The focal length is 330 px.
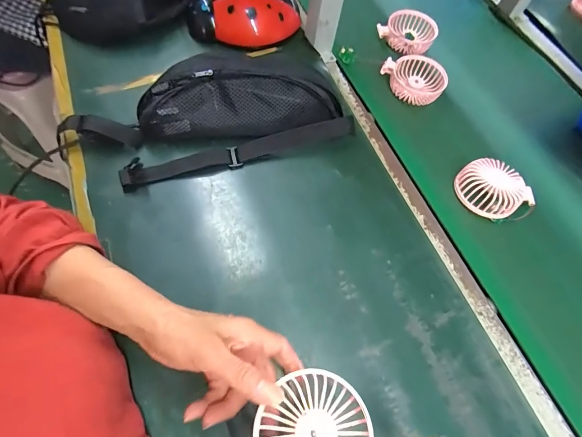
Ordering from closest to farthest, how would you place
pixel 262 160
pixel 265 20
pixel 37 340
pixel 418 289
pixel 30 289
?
1. pixel 37 340
2. pixel 30 289
3. pixel 418 289
4. pixel 262 160
5. pixel 265 20

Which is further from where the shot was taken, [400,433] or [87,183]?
[87,183]

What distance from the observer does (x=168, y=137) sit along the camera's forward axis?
45.4 cm

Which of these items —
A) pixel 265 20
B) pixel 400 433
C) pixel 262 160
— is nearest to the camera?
pixel 400 433

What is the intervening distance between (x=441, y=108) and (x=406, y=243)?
254 millimetres

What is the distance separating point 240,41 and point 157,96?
0.21m

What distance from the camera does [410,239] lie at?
0.43 meters

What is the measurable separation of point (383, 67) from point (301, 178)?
9.79 inches

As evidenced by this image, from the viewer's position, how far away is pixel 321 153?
0.47 m

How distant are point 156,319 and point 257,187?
230mm

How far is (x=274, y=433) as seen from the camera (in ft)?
0.91

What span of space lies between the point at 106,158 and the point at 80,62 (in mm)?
258

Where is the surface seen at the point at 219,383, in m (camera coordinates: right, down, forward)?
(-0.066, 0.152, 0.307)

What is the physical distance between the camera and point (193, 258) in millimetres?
405

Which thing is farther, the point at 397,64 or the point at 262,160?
the point at 397,64

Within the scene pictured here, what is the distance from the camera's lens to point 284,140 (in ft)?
1.51

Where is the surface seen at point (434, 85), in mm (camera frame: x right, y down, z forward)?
(231, -215, 536)

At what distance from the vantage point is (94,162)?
449 mm

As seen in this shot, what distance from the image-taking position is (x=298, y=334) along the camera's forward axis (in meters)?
0.38

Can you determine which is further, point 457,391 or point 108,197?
point 108,197

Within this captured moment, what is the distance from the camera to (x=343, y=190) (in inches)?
17.96

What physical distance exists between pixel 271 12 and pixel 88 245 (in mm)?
448

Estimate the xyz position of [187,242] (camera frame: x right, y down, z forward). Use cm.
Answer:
(-12.8, 3.0, 41.1)
